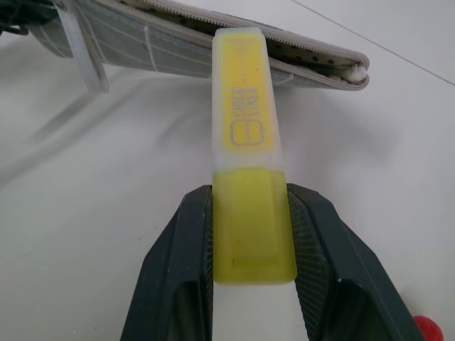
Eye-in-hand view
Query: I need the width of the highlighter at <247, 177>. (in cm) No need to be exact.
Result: 2cm.
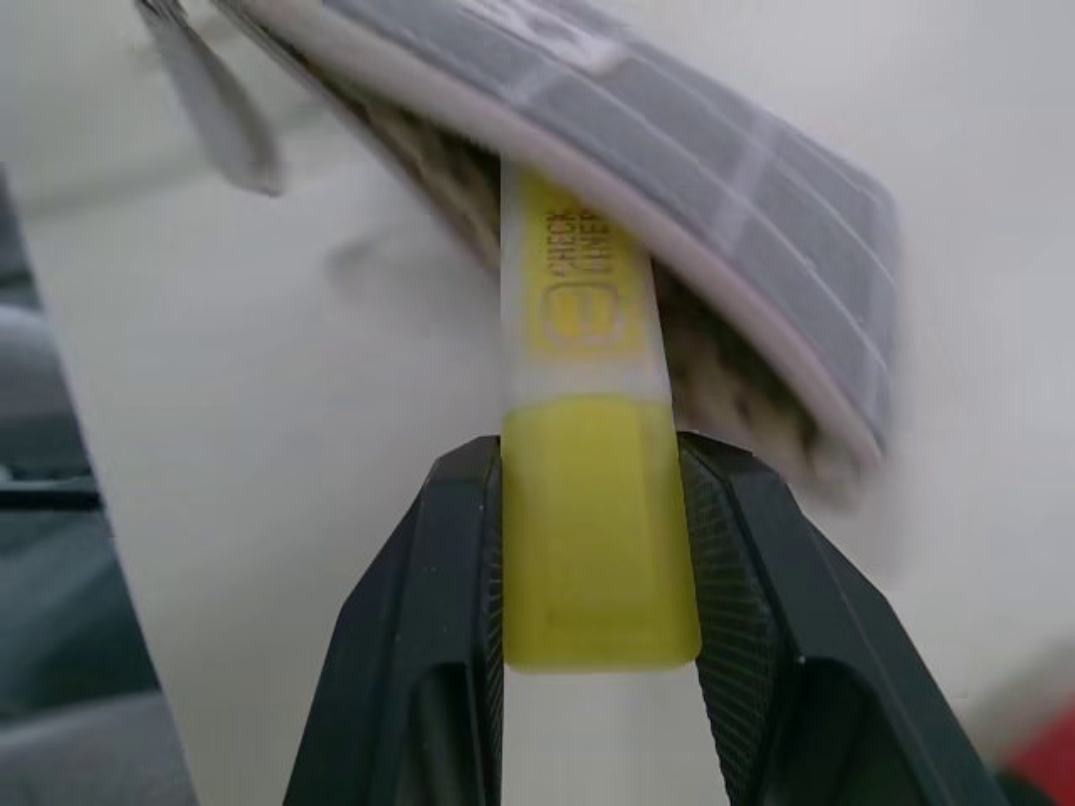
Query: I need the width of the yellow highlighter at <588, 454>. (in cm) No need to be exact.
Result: 2cm.
